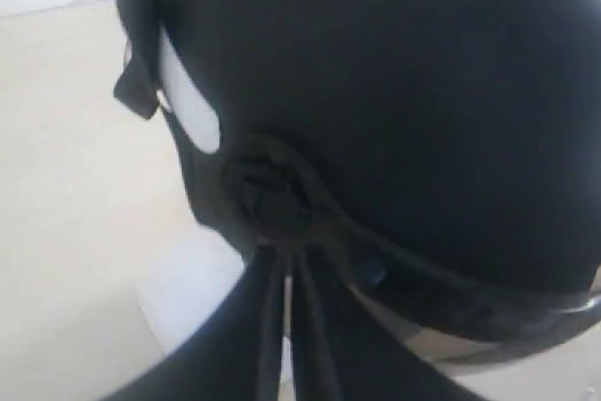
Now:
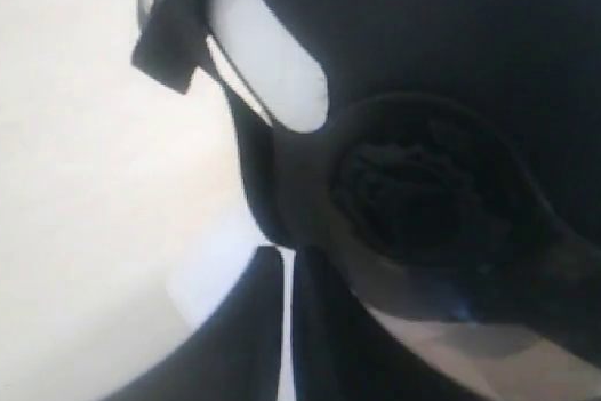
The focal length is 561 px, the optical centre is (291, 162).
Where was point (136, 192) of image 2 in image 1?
[122, 214]
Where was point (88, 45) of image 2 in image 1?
[96, 88]
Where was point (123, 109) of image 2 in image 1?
[120, 143]
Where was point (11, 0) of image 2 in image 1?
[35, 47]
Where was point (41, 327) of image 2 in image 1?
[25, 320]
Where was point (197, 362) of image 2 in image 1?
on the gripper
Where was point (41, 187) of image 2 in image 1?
[40, 203]
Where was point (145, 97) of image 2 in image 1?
[140, 135]
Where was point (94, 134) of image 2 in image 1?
[91, 162]
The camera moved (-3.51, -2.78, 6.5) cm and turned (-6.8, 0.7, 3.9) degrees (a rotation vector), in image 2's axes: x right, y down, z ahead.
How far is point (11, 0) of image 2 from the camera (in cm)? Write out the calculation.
Same point in image 1: (35, 47)
Lens distortion: small
Corrected for the turn = (35, 47) rotated by (6.8, -0.7, -3.9) degrees = (9, -6)
Parallax in y = -6 − 0 = -6 px, too small to triangulate
Depth ≈ 54.4 cm
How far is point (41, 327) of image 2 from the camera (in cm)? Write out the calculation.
Same point in image 1: (25, 320)
Lens distortion: small
Corrected for the turn = (25, 320) rotated by (6.8, -0.7, -3.9) degrees = (33, 268)
Parallax in y = 268 − 327 = -59 px
Pixels from centre = 268 − 162 = 106 px
Depth = (focal length × move down − pixels from centre × move ahead) ÷ parallax = (561 × (-2.78) − 106 × 6.5) ÷ (-59) = (-1559.58 − 689) ÷ (-59) = -2248.58 ÷ (-59) = 38.1 cm
